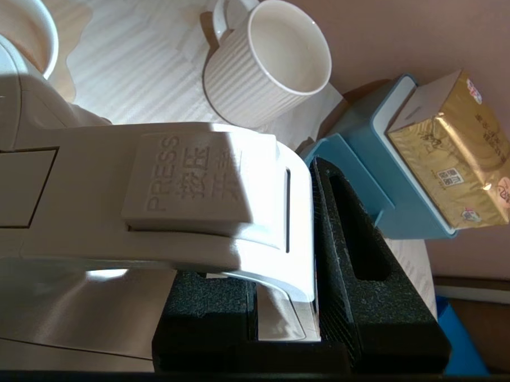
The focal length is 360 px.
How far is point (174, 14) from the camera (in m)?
0.338
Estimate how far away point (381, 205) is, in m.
0.415
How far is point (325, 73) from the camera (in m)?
0.333
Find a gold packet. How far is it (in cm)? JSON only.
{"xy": [445, 133], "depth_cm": 32.4}
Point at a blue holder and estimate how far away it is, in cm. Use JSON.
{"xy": [357, 149], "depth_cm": 38.5}
